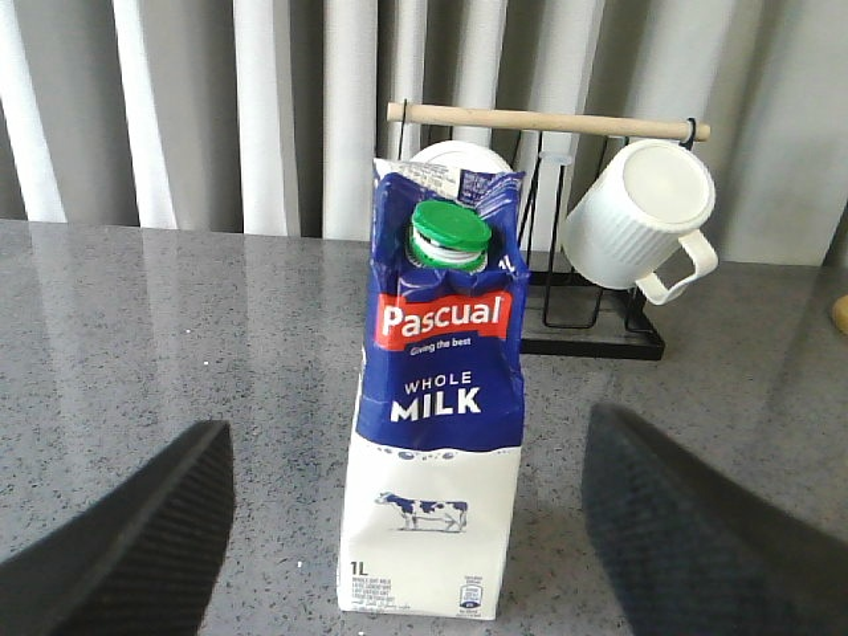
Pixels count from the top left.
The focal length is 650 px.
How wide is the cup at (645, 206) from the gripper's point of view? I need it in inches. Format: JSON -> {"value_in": 4}
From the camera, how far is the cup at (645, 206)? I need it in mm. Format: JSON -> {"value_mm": 441}
